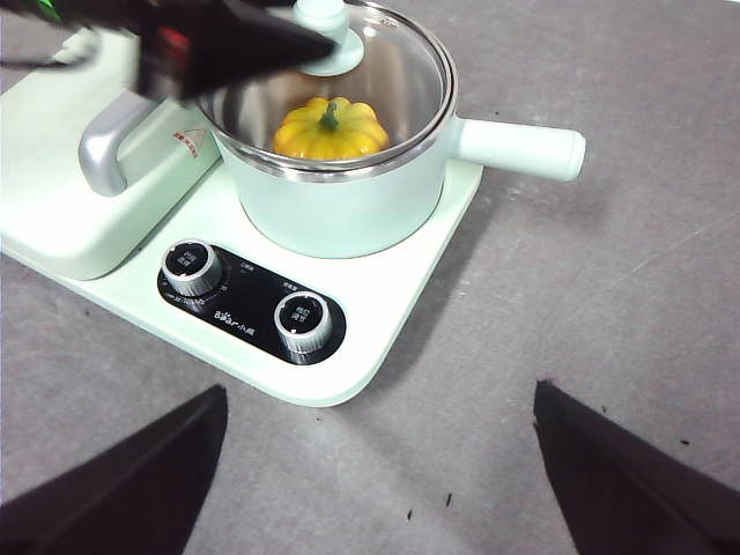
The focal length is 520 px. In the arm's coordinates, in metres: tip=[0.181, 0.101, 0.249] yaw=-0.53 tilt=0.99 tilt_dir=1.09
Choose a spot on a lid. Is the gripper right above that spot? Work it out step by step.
Lid: pixel (405, 74)
Where the gripper would land: (405, 552)
Gap right in the picture ≈ 0.009 m
Gap up in the picture ≈ 0.265 m
Picture right, in the arm's axes = (cos(yaw), sin(yaw)) = (cos(-0.53), sin(-0.53)) = (0.863, -0.506)
Picture up, in the arm's axes = (-sin(yaw), cos(yaw)) = (0.506, 0.863)
Move = gap right × picture right + gap up × picture up = 0.009 × (0.863, -0.506) + 0.265 × (0.506, 0.863) = (0.142, 0.224) m
New position = tip + move = (0.181, 0.101) + (0.142, 0.224) = (0.323, 0.325) m
Length of the move = √(0.142² + 0.224²) = 0.265 m
Lined up (within 0.02 m)? 0.265 ≥ 0.02, so no
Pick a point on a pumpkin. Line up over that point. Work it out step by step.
Pumpkin: pixel (327, 130)
Where the gripper would land: (405, 552)
Gap right in the picture ≈ -0.043 m
Gap up in the picture ≈ 0.234 m
Picture right, in the arm's axes = (cos(yaw), sin(yaw)) = (cos(-0.53), sin(-0.53)) = (0.863, -0.506)
Picture up, in the arm's axes = (-sin(yaw), cos(yaw)) = (0.506, 0.863)
Move = gap right × picture right + gap up × picture up = -0.043 × (0.863, -0.506) + 0.234 × (0.506, 0.863) = (0.081, 0.224) m
New position = tip + move = (0.181, 0.101) + (0.081, 0.224) = (0.262, 0.325) m
Length of the move = √(0.081² + 0.224²) = 0.238 m
Lined up before moving (within 0.02 m)? 0.238 ≥ 0.02, so no
